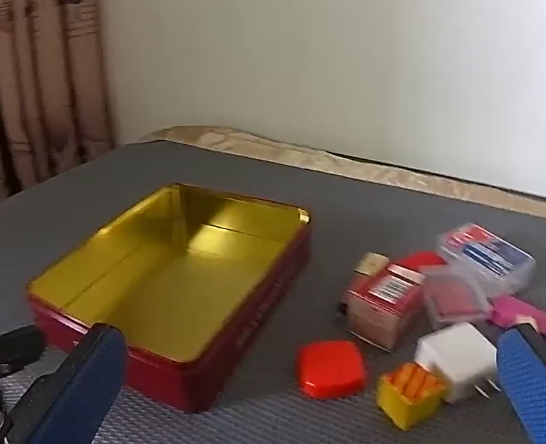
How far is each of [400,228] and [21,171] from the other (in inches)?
33.19

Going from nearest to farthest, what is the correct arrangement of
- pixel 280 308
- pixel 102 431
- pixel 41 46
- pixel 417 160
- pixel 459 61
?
pixel 102 431 < pixel 280 308 < pixel 459 61 < pixel 417 160 < pixel 41 46

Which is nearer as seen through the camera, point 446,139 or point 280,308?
point 280,308

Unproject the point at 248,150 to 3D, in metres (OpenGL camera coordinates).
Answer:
(-0.041, 0.116, -0.717)

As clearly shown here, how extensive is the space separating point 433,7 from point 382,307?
0.427m

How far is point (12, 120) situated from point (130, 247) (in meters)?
0.635

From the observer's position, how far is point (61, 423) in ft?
0.246

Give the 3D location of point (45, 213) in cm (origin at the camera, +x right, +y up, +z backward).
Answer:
(-30.1, 0.8, -52.8)

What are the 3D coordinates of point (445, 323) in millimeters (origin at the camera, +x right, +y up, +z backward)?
(145, -88, -348)

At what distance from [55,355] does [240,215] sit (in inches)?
9.07

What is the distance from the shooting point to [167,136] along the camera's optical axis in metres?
0.776

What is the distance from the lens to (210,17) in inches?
28.92

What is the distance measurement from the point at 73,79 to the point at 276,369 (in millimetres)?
877

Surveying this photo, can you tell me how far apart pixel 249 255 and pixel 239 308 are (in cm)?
14.1

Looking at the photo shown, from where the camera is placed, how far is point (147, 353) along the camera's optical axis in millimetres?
272

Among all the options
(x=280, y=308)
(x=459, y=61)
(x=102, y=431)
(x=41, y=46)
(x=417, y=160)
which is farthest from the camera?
(x=41, y=46)

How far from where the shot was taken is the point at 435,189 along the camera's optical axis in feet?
1.978

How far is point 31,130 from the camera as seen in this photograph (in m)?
0.893

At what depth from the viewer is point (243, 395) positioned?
30.3 cm

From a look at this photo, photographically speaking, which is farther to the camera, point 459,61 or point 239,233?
point 459,61

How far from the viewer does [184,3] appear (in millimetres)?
751

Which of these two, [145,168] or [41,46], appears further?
[41,46]

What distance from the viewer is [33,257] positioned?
0.442 metres
